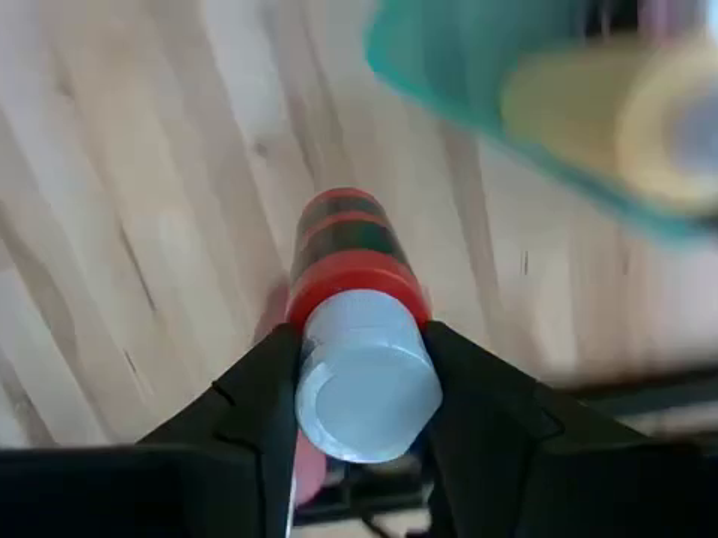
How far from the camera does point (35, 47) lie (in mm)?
261

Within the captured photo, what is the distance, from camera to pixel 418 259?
0.310 metres

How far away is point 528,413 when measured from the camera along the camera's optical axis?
2.71 inches

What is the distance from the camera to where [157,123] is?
0.277 meters

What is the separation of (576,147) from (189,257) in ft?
0.764

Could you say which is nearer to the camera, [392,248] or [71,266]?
[392,248]

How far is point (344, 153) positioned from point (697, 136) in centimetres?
18.4

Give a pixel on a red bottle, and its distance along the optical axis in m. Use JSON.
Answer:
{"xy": [350, 262], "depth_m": 0.111}

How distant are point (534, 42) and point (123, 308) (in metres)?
0.301

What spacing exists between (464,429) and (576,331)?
275 mm

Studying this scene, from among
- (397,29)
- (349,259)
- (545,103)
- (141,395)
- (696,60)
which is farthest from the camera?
(141,395)

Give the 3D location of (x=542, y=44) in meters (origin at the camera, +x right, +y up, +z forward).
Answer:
(0.096, 0.119, 0.262)

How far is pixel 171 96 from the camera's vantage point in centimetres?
27.2

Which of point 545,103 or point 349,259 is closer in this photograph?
point 349,259

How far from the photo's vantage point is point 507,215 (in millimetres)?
299

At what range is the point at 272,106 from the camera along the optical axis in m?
0.274

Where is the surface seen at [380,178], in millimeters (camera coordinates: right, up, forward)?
(12, 54, 290)

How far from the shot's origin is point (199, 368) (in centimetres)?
34.2
